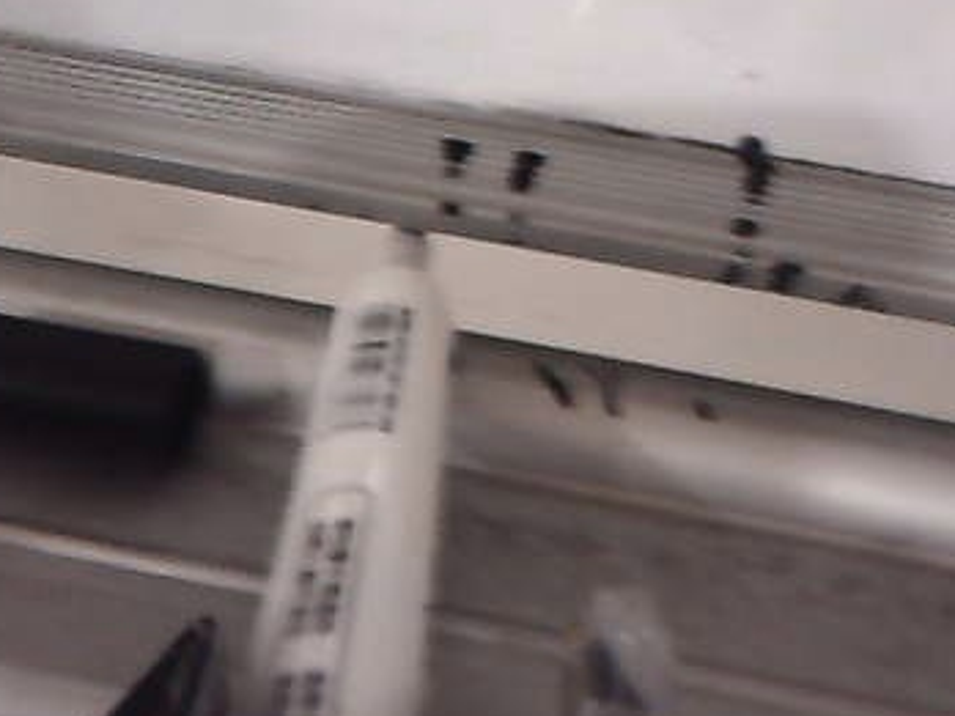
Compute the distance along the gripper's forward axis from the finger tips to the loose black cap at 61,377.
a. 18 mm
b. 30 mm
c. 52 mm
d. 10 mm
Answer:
c
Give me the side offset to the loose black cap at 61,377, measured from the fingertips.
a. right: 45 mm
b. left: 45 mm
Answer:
b
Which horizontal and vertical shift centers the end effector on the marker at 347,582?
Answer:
Left: 4 mm and up: 3 mm.
